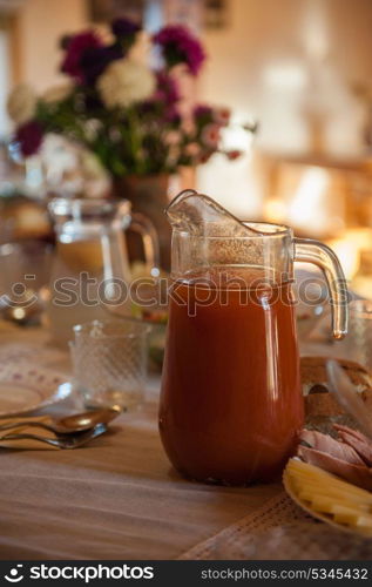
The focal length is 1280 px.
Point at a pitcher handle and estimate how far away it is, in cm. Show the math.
Position in the image: (331, 277)
Endpoints: (310, 238), (346, 332)
Apparent span = √((346 − 310)² + (332 − 238)²) = 101 px
True span ≈ 8.5 cm
Distance = focal length × true span / apparent span = 1280 × 8.5 / 101 = 107.7 cm
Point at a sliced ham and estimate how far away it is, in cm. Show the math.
Position in the image: (331, 446)
Endpoints: (301, 432), (364, 463)
Apparent span = √((364 − 301)² + (463 − 432)²) = 70 px
True span ≈ 5.8 cm
Distance = focal length × true span / apparent span = 1280 × 5.8 / 70 = 106.1 cm
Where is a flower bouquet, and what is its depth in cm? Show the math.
Position in the image: (123, 103)
Endpoints: (11, 94), (229, 113)
Apparent span = √((229 − 11)² + (113 − 94)²) = 219 px
True span ≈ 32.6 cm
Distance = focal length × true span / apparent span = 1280 × 32.6 / 219 = 190.5 cm
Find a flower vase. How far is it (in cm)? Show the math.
Position in the image: (150, 208)
Endpoints: (140, 176), (163, 269)
Apparent span = √((163 − 140)² + (269 − 176)²) = 96 px
True span ≈ 14.3 cm
Distance = focal length × true span / apparent span = 1280 × 14.3 / 96 = 190.7 cm
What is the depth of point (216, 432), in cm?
106.1
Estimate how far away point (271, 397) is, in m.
1.066
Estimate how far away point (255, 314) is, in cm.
105.7
